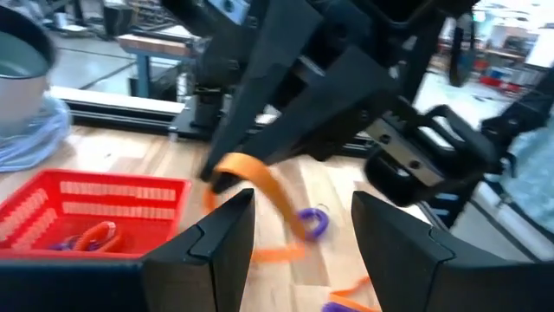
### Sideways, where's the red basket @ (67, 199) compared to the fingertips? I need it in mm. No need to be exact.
left by 244mm

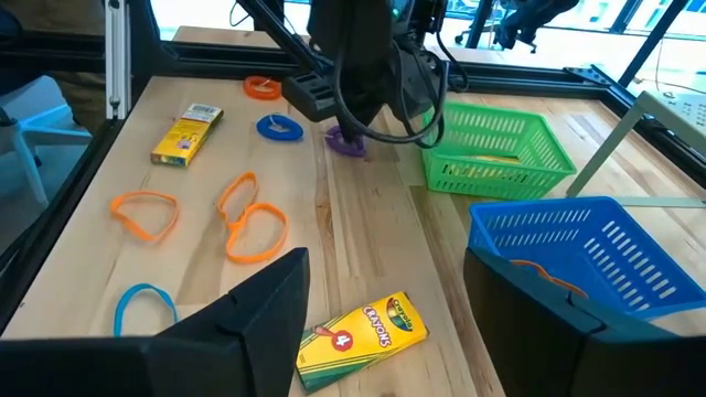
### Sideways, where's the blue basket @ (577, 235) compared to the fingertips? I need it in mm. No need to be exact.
right by 205mm

